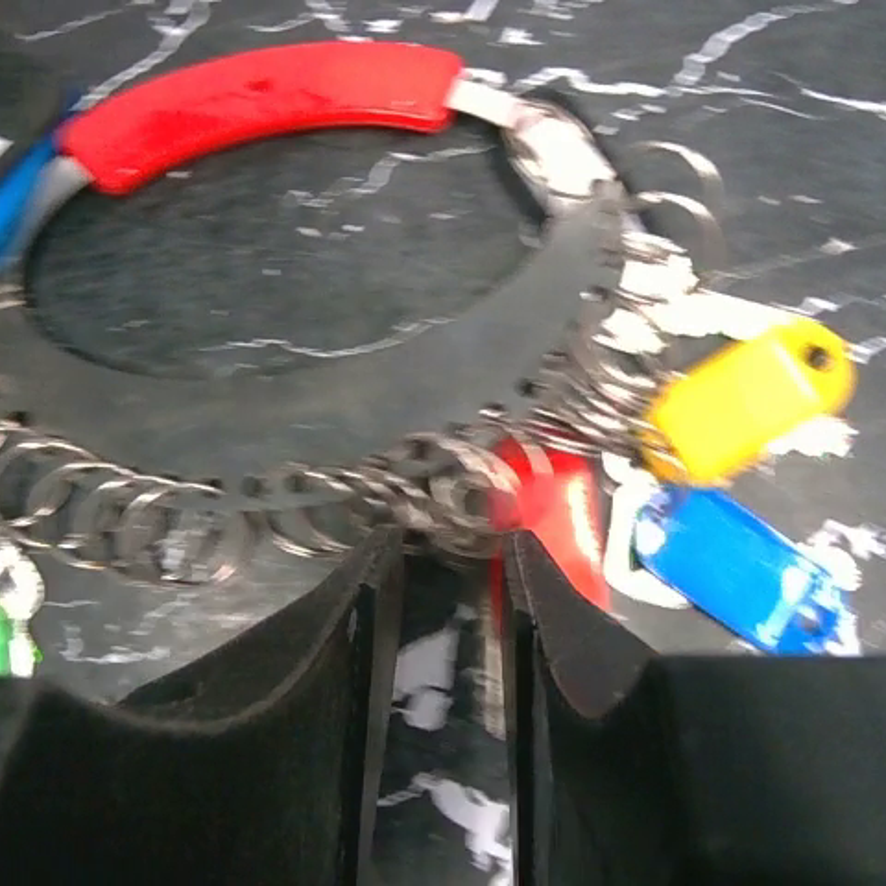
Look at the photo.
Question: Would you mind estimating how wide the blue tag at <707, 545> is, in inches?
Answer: 0.8 inches.

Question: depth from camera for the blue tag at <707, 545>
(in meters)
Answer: 0.160 meters.

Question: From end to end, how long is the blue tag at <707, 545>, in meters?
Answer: 0.047 meters.

